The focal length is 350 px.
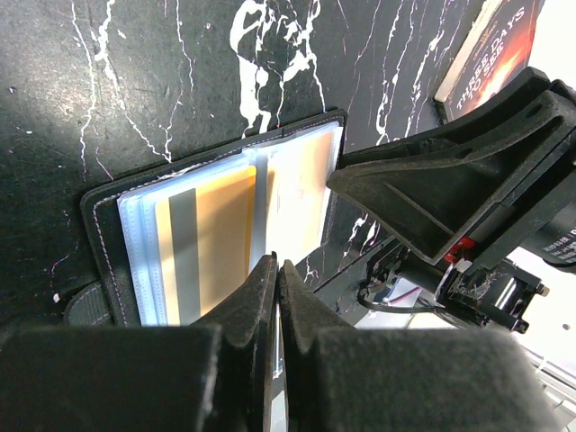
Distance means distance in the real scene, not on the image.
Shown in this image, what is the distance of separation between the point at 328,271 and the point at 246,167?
18.1cm

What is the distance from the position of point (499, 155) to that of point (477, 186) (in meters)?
0.021

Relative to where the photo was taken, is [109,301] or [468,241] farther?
[468,241]

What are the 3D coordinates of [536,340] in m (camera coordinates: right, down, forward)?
(0.269, 0.129, 0.367)

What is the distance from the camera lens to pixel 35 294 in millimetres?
125

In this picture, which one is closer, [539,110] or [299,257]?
[539,110]

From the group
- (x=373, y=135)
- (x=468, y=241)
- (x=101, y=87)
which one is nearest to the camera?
(x=101, y=87)

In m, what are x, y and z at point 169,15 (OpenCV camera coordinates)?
(-0.037, -0.068, 0.117)

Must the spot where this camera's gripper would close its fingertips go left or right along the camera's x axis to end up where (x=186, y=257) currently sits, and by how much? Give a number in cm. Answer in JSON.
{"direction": "left", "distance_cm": 4.0}

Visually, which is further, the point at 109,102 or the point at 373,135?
the point at 373,135

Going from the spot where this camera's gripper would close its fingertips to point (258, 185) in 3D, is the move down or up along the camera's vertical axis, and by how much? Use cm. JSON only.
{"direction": "up", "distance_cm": 3.5}

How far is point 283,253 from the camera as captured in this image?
0.221 metres

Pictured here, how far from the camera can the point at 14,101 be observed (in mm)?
96

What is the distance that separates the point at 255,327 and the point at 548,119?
0.151m

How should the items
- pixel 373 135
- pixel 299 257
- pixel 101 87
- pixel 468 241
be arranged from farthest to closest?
pixel 373 135 > pixel 299 257 > pixel 468 241 > pixel 101 87

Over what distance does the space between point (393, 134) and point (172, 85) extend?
0.212 metres

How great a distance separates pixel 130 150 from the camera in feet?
0.419

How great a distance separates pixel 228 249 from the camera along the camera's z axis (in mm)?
178

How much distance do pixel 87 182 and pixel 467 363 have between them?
125 mm

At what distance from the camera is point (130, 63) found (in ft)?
0.375

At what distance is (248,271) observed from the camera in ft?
0.661

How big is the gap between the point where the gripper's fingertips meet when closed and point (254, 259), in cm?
5.3

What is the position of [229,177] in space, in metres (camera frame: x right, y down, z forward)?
(-0.023, -0.018, 0.155)

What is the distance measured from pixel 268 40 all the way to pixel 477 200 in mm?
132

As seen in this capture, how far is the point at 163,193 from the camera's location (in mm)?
132

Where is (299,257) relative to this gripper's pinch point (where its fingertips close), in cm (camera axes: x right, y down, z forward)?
(1.4, 0.8, 9.4)

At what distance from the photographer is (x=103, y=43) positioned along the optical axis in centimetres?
10.6
